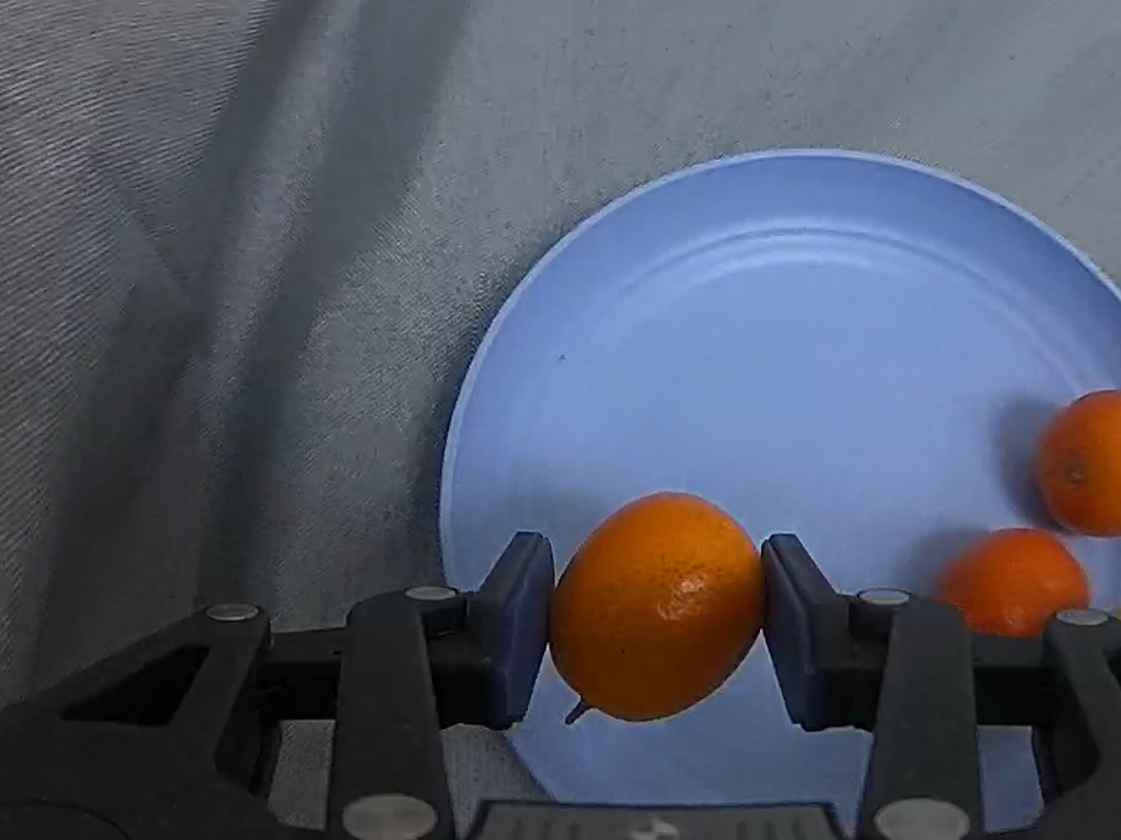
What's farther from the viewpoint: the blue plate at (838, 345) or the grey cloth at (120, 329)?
The blue plate.
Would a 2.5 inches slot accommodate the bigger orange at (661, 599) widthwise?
Yep.
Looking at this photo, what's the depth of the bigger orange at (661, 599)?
129 millimetres.
